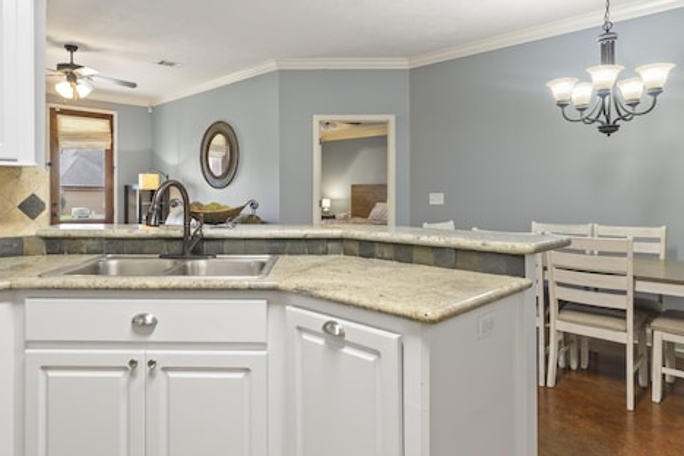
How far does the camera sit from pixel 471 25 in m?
4.04

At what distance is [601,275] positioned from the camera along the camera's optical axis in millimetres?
2748

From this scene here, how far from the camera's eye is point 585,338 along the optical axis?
3257 millimetres

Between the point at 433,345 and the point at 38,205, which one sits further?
the point at 38,205

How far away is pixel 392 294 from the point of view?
1330 millimetres

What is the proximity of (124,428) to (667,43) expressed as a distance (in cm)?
414

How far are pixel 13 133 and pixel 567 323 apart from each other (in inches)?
117

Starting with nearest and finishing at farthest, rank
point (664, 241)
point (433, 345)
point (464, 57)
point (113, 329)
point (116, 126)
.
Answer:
1. point (433, 345)
2. point (113, 329)
3. point (664, 241)
4. point (464, 57)
5. point (116, 126)

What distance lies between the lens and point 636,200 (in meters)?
3.71

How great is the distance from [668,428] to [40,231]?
3142 millimetres

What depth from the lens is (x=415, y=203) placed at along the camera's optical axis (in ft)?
16.8

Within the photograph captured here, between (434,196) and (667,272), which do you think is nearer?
(667,272)

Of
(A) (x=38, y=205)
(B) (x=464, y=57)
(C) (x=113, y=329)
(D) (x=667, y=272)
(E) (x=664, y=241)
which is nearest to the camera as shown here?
(C) (x=113, y=329)

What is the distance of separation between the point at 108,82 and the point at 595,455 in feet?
15.3

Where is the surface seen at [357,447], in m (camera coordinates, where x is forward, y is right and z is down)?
(1.32, 0.04, 0.60)

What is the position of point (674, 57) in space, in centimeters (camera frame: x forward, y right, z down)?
(352, 235, -122)

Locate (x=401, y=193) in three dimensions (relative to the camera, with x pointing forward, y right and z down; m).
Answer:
(5.16, 0.62, -0.37)

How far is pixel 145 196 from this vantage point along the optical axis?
599 centimetres

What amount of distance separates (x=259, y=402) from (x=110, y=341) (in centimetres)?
52

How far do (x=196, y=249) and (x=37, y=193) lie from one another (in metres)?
0.77

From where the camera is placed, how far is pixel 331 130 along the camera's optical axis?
30.5 ft

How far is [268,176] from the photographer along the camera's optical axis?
5.27m

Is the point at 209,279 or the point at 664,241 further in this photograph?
the point at 664,241
